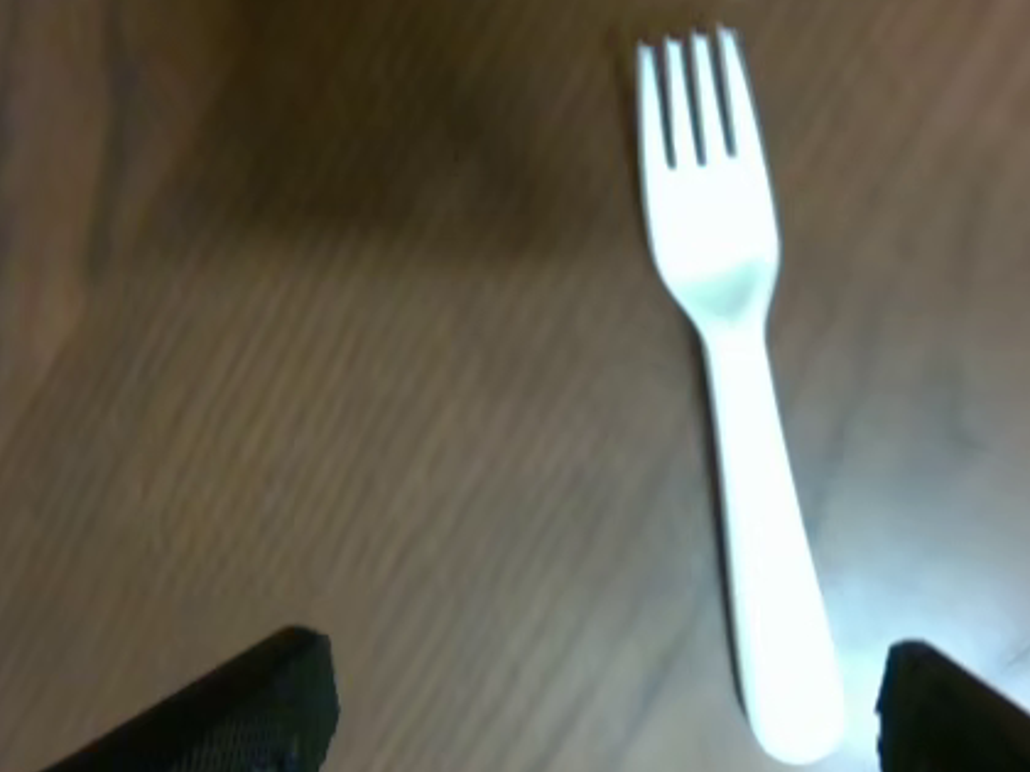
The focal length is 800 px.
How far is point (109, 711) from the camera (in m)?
0.192
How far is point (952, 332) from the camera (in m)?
0.172
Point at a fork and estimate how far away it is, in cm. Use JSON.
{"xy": [702, 162], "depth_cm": 15.9}
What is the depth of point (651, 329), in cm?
17.2
